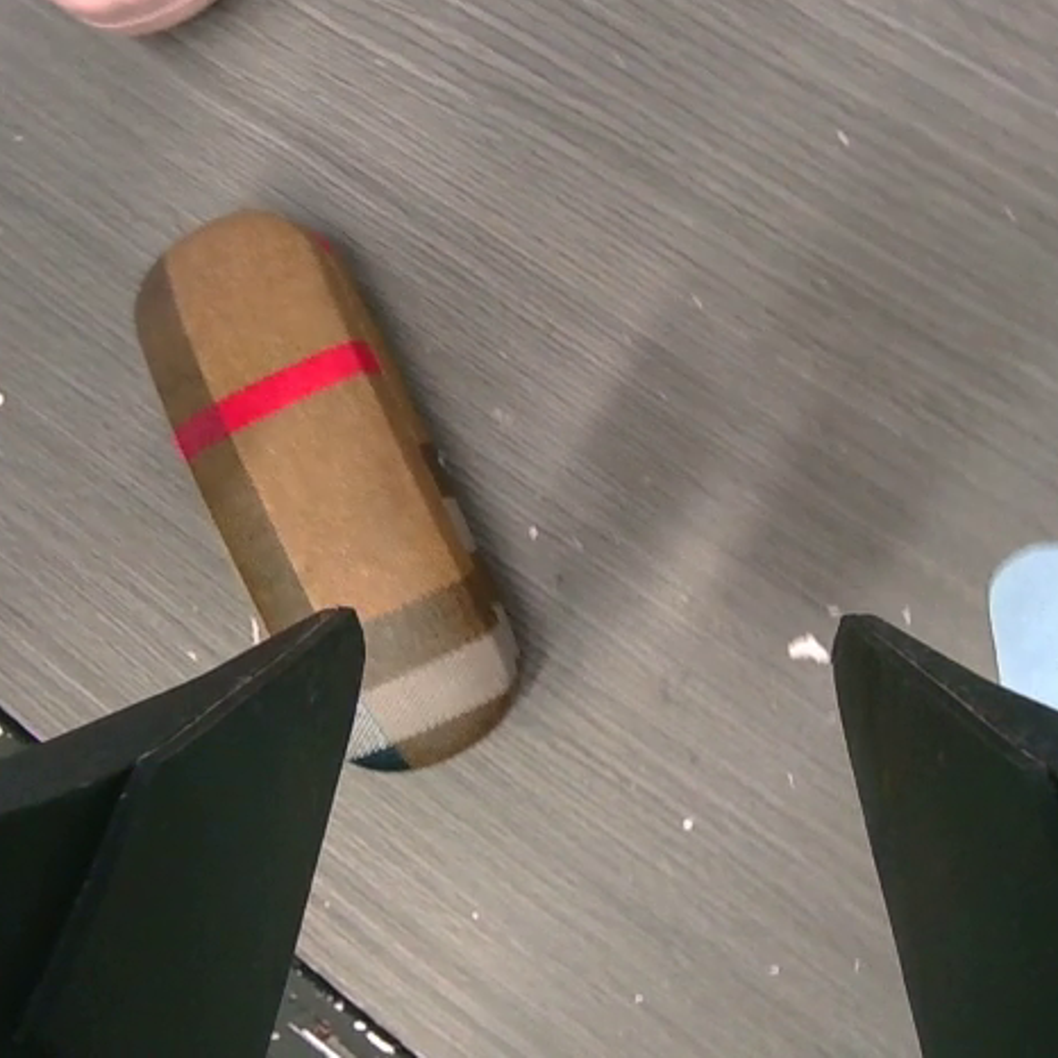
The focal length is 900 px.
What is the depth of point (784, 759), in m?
0.247
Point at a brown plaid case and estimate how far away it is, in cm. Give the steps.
Pixel: (305, 443)
Edge pixels: (204, 228), (447, 754)
Apparent size = sqrt((447 - 204)^2 + (754 - 228)^2) = 579 px
Physical size ≈ 15.4 cm
Depth = focal length * physical size / apparent size = 900 * 15.4 / 579 = 23.9 cm
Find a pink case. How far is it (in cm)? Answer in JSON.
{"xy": [148, 12], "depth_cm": 24.1}
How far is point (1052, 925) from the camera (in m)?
0.078
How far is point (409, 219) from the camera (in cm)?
25.1
